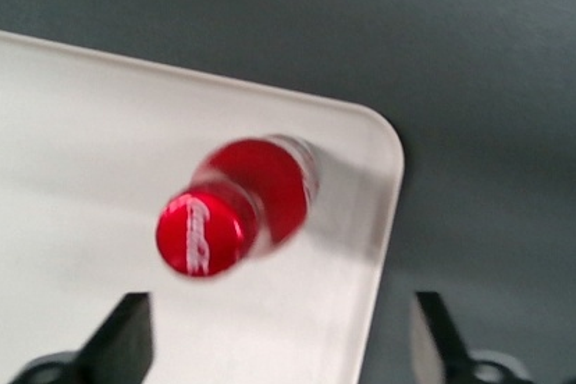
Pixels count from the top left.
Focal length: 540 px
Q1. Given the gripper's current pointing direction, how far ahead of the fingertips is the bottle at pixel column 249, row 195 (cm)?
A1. ~5.7 centimetres

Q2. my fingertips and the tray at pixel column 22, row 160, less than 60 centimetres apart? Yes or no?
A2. yes

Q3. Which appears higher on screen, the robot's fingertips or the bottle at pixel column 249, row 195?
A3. the bottle at pixel column 249, row 195

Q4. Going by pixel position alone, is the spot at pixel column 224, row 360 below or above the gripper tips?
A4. below

